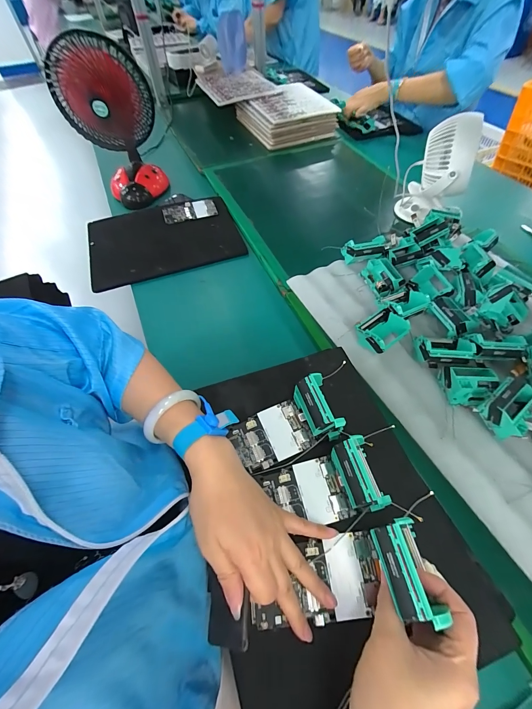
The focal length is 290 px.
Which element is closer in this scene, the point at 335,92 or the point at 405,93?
the point at 405,93

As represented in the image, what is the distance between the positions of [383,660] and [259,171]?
2.967 feet

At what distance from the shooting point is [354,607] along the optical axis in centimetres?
27.3

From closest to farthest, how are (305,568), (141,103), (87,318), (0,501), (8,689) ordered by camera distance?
(8,689) < (0,501) < (305,568) < (87,318) < (141,103)

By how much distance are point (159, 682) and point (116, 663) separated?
2.16 inches

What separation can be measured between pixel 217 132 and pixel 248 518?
100.5 cm

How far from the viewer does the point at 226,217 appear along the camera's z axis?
68.5 cm

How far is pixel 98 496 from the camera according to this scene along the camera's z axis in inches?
9.57

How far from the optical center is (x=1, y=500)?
6.93 inches

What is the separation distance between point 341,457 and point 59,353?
0.292m

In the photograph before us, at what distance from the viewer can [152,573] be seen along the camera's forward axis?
248mm

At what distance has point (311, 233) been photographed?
75.1cm

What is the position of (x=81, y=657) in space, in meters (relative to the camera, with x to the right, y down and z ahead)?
(-0.112, 0.185, 0.179)

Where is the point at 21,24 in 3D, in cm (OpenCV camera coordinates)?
(-109.5, -148.0, 131.6)

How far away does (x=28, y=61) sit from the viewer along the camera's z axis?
1420mm

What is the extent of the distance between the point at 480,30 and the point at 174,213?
0.826 metres

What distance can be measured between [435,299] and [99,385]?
1.640 feet

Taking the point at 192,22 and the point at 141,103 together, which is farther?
the point at 192,22

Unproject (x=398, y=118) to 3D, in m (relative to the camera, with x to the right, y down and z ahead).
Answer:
(0.405, -0.719, 0.900)

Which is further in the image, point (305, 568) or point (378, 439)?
point (378, 439)

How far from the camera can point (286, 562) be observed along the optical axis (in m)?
0.268

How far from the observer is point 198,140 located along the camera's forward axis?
92.6cm

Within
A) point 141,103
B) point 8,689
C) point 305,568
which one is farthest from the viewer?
point 141,103
